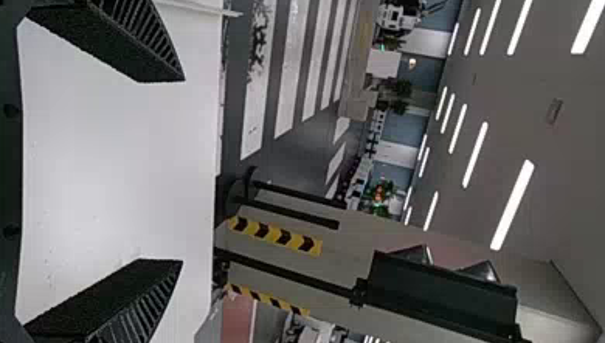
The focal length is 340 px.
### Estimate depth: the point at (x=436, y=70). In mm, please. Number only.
13828

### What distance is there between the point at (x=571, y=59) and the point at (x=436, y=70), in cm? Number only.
1118.3

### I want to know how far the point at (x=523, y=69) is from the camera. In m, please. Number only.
4.730

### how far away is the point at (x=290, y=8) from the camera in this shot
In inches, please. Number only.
115.6

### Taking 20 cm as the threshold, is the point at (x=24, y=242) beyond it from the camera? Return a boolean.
True

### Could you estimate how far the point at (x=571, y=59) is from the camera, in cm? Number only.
342.4

